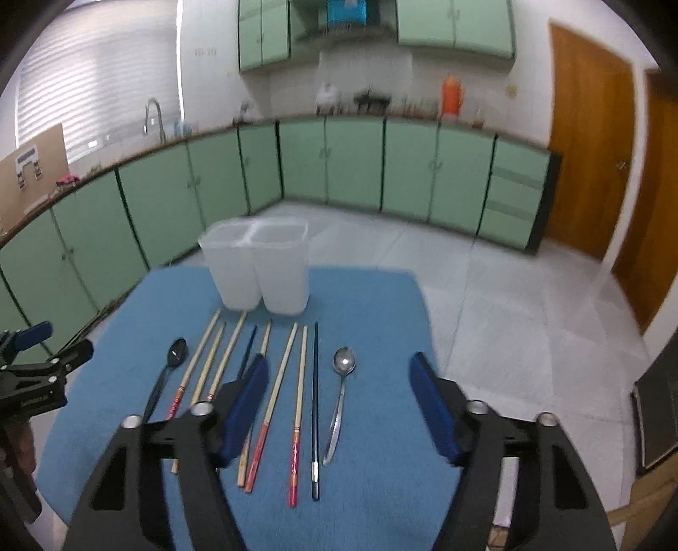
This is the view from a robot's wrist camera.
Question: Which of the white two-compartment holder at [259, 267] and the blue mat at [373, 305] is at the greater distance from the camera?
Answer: The blue mat is the more distant one.

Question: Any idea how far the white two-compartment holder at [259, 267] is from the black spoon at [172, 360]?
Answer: Just about 180 mm.

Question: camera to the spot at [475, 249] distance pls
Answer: 1534 mm.

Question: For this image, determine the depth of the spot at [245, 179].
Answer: It's 1764 mm away.

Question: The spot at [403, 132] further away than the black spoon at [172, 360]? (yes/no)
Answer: yes

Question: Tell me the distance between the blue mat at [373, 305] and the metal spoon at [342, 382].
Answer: Somewhere around 142 mm.

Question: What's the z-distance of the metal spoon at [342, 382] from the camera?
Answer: Depth: 287 mm.

